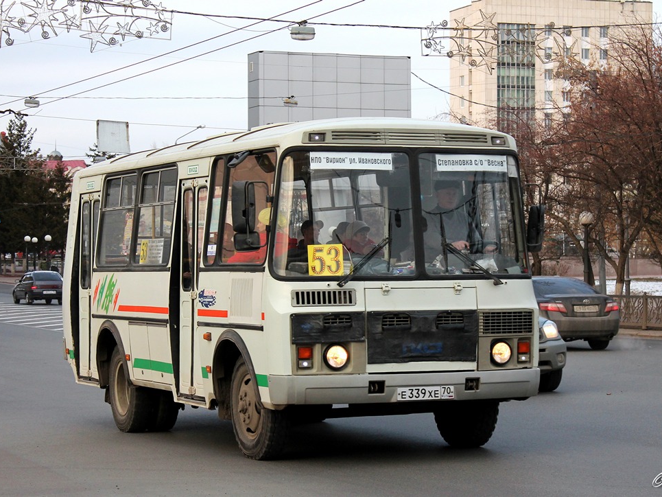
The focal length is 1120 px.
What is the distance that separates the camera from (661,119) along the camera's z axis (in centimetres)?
3160

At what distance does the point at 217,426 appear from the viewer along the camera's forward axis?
1257 centimetres

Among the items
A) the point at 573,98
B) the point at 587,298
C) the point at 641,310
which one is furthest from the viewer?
the point at 573,98

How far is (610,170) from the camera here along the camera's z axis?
111ft

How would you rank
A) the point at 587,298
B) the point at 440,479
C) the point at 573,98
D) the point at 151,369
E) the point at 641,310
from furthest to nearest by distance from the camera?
the point at 573,98
the point at 641,310
the point at 587,298
the point at 151,369
the point at 440,479

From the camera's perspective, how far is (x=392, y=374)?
9017mm

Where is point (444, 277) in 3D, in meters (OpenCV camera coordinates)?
(0.94, 0.24, 9.27)

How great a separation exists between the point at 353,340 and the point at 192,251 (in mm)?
2326

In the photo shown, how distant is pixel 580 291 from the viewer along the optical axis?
22.6 m

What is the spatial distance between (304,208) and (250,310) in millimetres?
989

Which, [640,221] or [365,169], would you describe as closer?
[365,169]

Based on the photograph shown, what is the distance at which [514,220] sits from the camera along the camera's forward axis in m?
9.79

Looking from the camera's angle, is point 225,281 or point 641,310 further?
point 641,310

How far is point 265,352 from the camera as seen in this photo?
9.03 m

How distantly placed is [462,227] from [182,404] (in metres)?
4.08

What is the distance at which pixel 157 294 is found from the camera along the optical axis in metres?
11.2

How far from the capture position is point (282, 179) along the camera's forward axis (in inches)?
361

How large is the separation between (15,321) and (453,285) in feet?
102

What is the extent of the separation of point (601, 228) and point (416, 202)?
99.5 ft

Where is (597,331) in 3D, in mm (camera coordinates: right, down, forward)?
(5298, 1641, 22189)

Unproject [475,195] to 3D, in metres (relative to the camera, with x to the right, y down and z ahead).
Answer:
(1.24, -0.45, 9.62)

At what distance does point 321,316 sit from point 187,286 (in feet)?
7.11

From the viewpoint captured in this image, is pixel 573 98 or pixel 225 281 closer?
pixel 225 281
